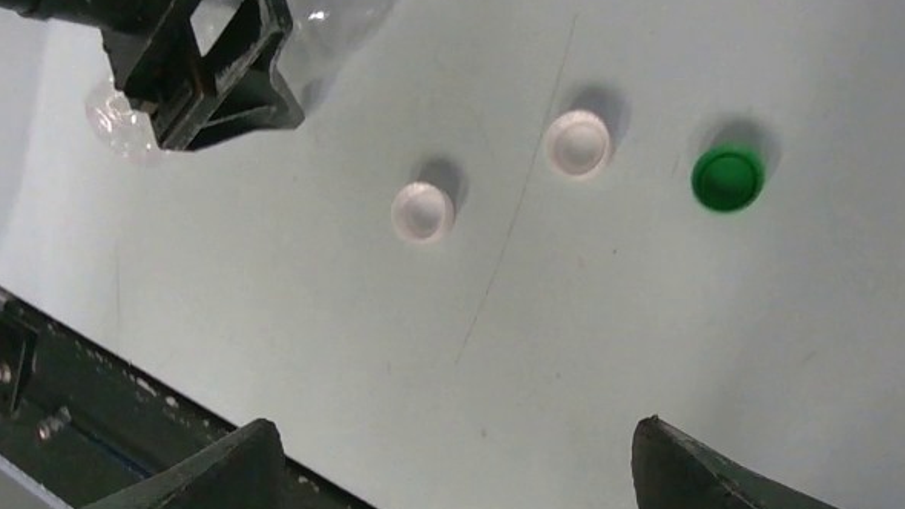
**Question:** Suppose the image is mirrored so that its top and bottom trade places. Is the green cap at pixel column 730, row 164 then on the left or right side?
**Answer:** right

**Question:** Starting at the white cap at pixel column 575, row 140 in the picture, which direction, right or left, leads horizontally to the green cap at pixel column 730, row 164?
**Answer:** right

